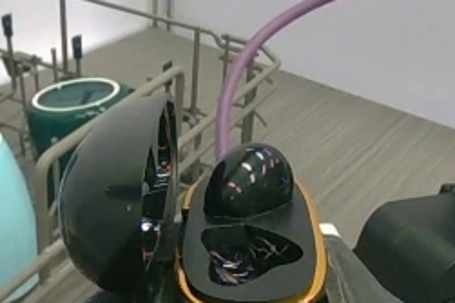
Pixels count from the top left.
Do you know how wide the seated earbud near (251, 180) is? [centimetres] 1.6 centimetres
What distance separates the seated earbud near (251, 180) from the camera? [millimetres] 121 millimetres
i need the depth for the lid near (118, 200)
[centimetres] 9.5 centimetres
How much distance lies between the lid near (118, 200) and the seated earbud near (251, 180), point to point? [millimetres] 31 millimetres
